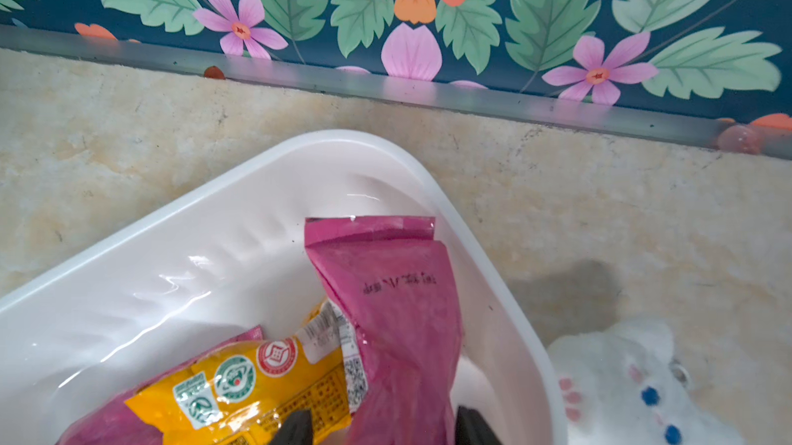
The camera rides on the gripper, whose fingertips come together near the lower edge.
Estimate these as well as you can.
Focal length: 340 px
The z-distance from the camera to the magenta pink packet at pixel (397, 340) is 10.0 centimetres.
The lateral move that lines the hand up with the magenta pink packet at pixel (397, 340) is 0.8 centimetres right.
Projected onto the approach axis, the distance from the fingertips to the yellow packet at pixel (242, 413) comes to 2.1 centimetres.
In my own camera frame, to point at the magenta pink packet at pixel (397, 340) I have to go up.
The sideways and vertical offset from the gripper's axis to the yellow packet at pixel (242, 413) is 4.7 centimetres left and 2.1 centimetres down.
